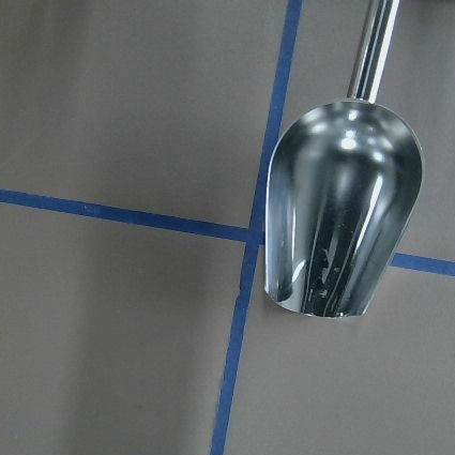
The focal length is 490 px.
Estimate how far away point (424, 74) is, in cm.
34.9
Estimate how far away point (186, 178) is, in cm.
36.3
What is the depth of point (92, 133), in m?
0.367
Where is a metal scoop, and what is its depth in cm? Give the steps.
Position in the image: (345, 220)
Edge pixels: (282, 134), (420, 180)
Span in the image = √((420 - 282)² + (180 - 134)²) = 145 px
Physical span ≈ 9.1 cm
Depth = focal length × physical span / span in the image = 490 × 9.1 / 145 = 30.8 cm
